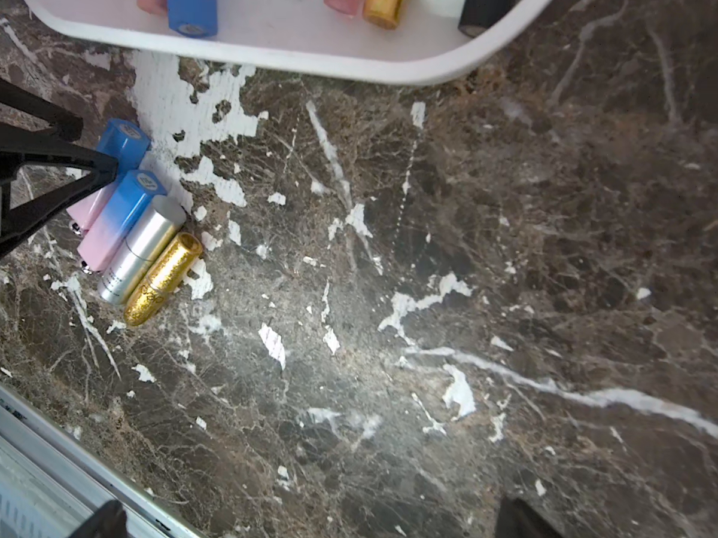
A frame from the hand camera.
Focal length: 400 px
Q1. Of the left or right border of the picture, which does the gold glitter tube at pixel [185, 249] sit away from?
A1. right

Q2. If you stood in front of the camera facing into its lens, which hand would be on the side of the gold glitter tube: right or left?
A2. right

